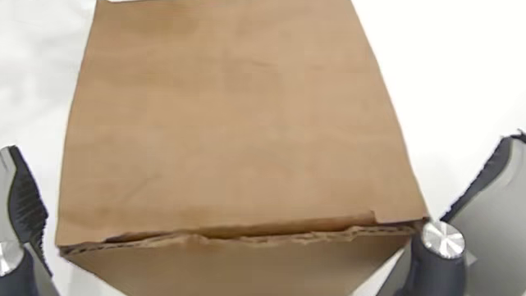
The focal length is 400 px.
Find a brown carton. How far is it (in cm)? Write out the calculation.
Pixel: (235, 161)
Endpoints: (63, 157), (402, 138)
Apparent size = sqrt((402 - 63)^2 + (157 - 138)^2) = 340 px
Actual size ≈ 7.9 cm
Depth = focal length * actual size / apparent size = 400 * 7.9 / 340 = 9.3 cm
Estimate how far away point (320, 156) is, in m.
0.09
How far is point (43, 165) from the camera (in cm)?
19.6
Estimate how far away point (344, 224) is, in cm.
8.7
